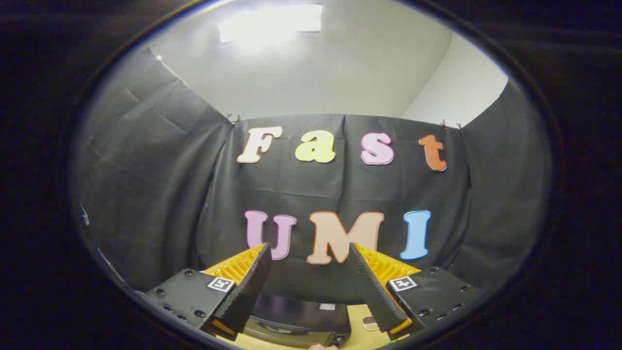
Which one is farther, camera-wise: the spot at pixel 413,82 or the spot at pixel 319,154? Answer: The spot at pixel 413,82.
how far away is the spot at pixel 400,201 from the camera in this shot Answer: 72.2cm.
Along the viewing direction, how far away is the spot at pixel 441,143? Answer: 79.4cm.
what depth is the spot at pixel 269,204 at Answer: 80.2cm.
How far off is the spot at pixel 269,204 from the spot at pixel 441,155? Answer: 109.4cm.
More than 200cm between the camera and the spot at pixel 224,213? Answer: No.
